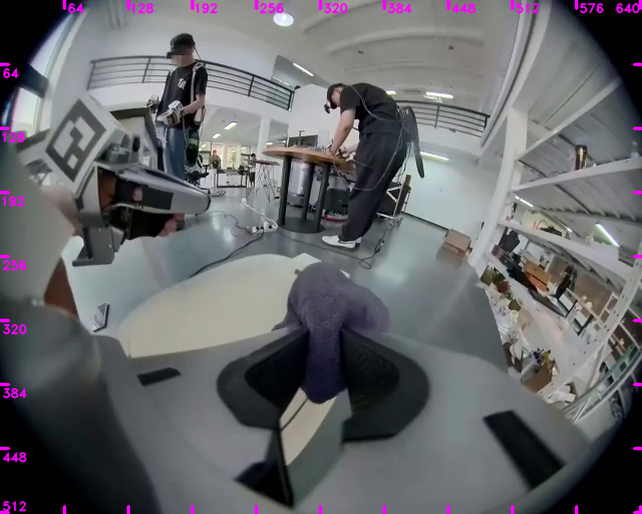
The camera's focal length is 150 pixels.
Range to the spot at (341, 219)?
2.27 meters

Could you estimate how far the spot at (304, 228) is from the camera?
1.66 meters

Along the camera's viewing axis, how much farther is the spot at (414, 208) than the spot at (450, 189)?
0.96 meters

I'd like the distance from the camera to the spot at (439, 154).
3.40 meters

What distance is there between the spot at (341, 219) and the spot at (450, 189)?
4.28 meters

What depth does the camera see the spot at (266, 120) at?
3.77 meters

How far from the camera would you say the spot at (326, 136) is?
3.15 meters

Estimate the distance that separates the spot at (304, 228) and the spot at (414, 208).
4.71 meters

